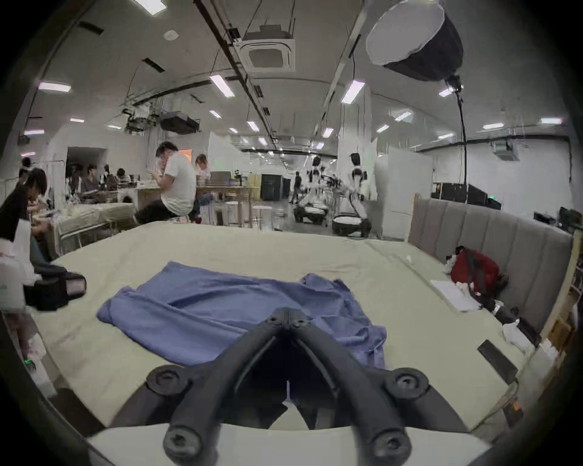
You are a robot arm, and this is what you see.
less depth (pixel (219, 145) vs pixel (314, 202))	pixel (314, 202)
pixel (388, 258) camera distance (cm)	77.4
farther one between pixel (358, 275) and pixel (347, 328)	pixel (358, 275)
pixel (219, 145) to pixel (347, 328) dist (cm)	826.8
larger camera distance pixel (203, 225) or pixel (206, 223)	pixel (206, 223)
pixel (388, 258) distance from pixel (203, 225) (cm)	117.4
